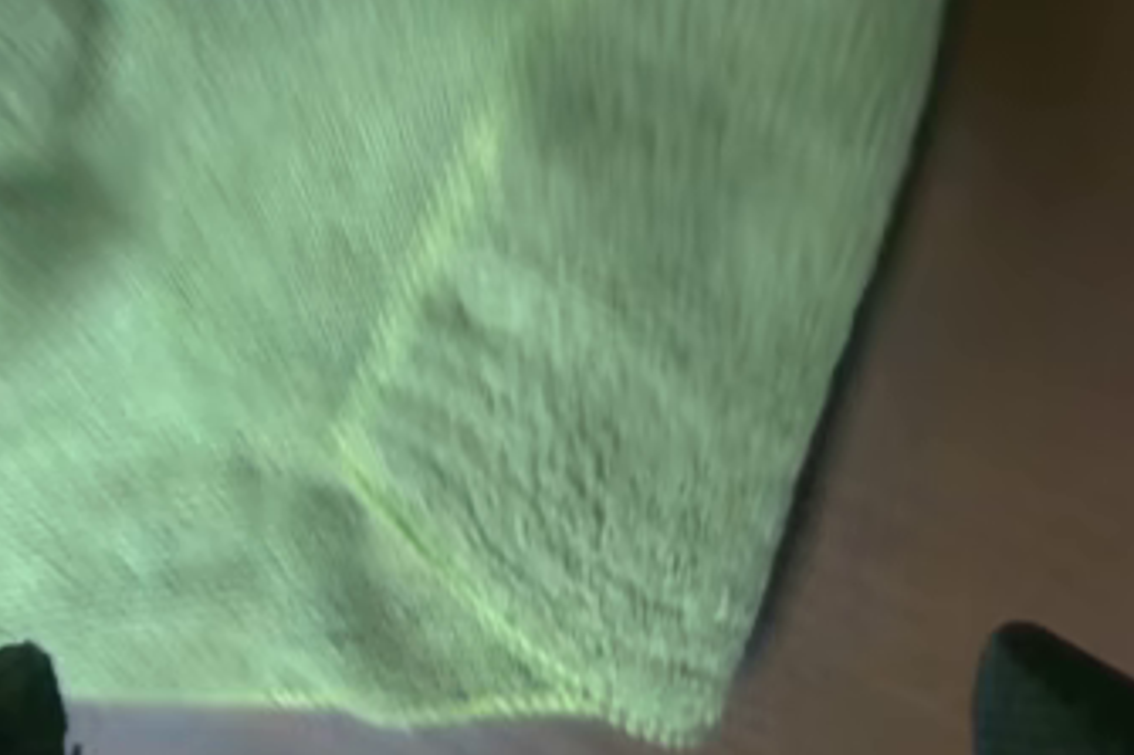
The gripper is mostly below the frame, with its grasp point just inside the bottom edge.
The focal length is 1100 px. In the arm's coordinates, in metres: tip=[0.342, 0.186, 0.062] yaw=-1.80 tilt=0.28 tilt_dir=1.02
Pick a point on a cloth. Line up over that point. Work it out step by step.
Cloth: at (235, 187)
Spot straight below the gripper: (616, 421)
Error right in the image ≈ -0.057 m
Error up in the image ≈ 0.029 m
Image right, in the arm's axes = (cos(yaw), sin(yaw)) = (cos(-1.80), sin(-1.80)) = (-0.227, -0.974)
Image up, in the arm's axes = (-sin(yaw), cos(yaw)) = (0.974, -0.227)
Move = error right * image right + error up * image up = -0.057 * (-0.227, -0.974) + 0.029 * (0.974, -0.227) = (0.041, 0.049) m
New position = tip + move = (0.342, 0.186) + (0.041, 0.049) = (0.383, 0.235) m
Length of the move = sqrt(0.041^2 + 0.049^2) = 0.064 m
Already lined up (within 0.02 m)? 0.064 >= 0.02, so no
